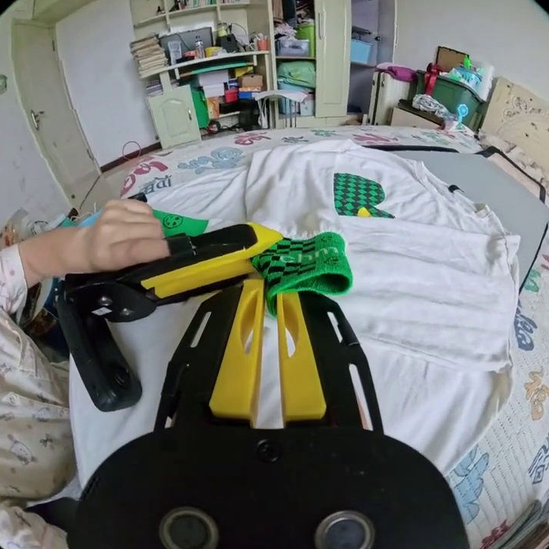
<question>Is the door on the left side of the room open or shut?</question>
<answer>The door on the left looks shut.</answer>
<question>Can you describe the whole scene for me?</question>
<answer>White clothing is spread out on a bed with a patterned cover, and black-and-yellow grippers are handling a green and black checkered piece of fabric on top of it. A person in light patterned clothes is on the left, with a hand on one of the grippers. Behind the bed are a pale green desk and shelves full of books, boxes and other household items.</answer>
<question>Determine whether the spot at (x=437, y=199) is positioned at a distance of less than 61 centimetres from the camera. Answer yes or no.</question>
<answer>Yes</answer>
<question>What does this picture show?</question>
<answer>It shows black-and-yellow grippers holding a green and black checkered cloth item over white clothing laid out on a bed in a cluttered bedroom.</answer>
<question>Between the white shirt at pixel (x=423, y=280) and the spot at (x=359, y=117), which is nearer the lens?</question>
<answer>The white shirt at pixel (x=423, y=280)</answer>
